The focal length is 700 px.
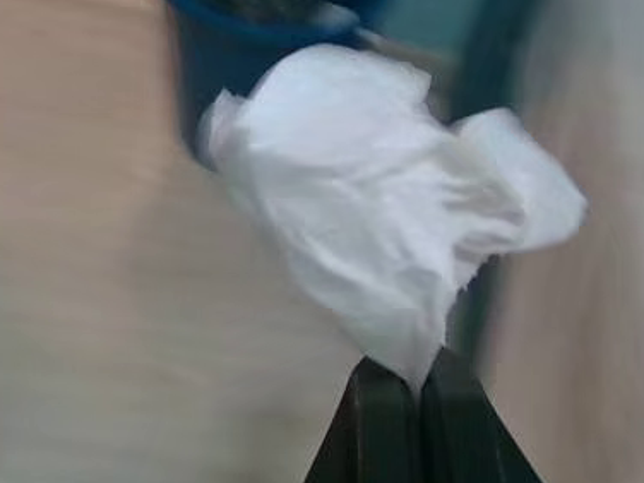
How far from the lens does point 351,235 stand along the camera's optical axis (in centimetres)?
9.7

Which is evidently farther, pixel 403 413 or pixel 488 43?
pixel 488 43

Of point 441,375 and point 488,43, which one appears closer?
point 441,375

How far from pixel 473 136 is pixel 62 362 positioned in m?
0.760

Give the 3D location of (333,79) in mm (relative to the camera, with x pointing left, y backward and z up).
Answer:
(-2, -113, 26)

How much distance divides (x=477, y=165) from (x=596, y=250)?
0.378 metres

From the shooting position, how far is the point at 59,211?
33.37 inches

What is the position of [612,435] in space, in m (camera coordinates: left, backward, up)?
(-0.162, -0.375, -0.108)

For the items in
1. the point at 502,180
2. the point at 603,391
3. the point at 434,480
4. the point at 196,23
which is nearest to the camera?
the point at 434,480

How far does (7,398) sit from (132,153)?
1.104 ft

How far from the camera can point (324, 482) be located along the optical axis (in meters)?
0.075

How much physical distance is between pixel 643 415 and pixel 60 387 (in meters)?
0.630

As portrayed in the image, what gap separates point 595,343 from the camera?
0.418 metres

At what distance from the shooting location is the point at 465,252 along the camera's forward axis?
9.9 cm

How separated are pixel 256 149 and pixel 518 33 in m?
0.841

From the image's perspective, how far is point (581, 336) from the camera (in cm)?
43.2

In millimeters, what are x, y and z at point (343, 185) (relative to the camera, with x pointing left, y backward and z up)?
(-3, -98, 8)

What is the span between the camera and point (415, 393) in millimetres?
85

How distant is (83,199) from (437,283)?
32.54 inches

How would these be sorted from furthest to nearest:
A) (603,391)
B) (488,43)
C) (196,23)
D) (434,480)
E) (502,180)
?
(488,43) > (196,23) > (603,391) > (502,180) > (434,480)

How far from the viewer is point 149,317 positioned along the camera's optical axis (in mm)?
795

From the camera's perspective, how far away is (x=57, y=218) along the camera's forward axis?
843 mm
